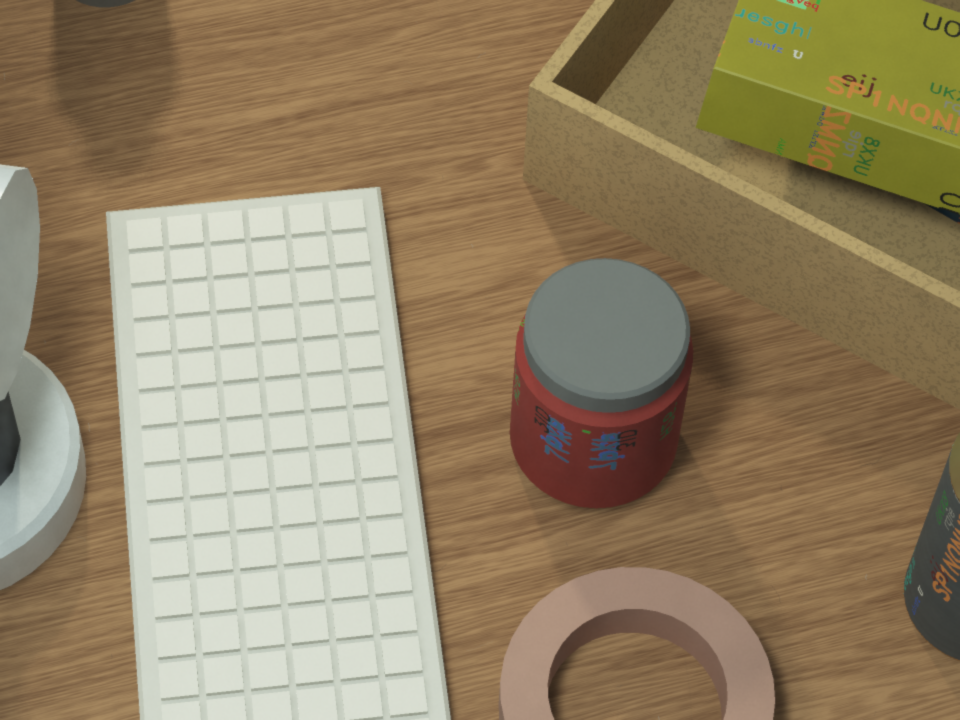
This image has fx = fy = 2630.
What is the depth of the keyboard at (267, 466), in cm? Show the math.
True size ≈ 12.9 cm
Edge pixels: (124, 479), (415, 453)
Size in pixels = √((415 − 124)² + (479 − 453)²) = 292 px
Distance from the camera = focal length × true size / size in pixels = 2630 × 12.9 / 292 = 116.2 cm
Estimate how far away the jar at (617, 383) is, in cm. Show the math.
True size ≈ 7.4 cm
Edge pixels: (513, 376), (687, 389)
Size in pixels = √((687 − 513)² + (389 − 376)²) = 174 px
Distance from the camera = focal length × true size / size in pixels = 2630 × 7.4 / 174 = 111.9 cm
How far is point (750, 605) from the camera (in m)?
1.156
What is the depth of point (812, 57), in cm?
119.1
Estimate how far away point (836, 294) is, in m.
1.195
